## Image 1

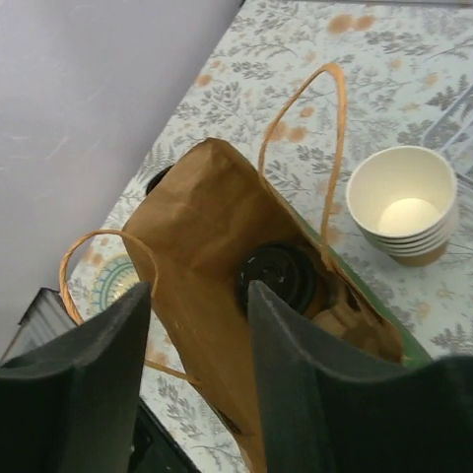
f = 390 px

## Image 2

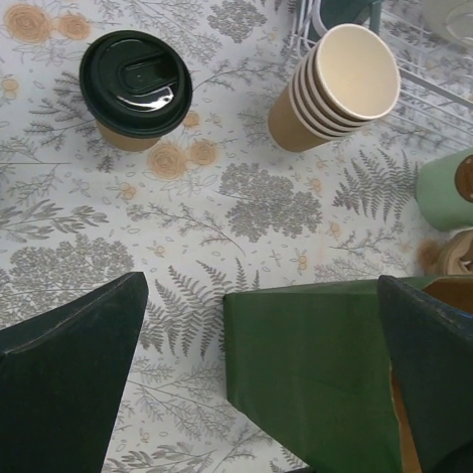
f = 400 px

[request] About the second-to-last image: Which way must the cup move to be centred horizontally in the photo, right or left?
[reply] left
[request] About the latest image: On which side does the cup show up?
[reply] left
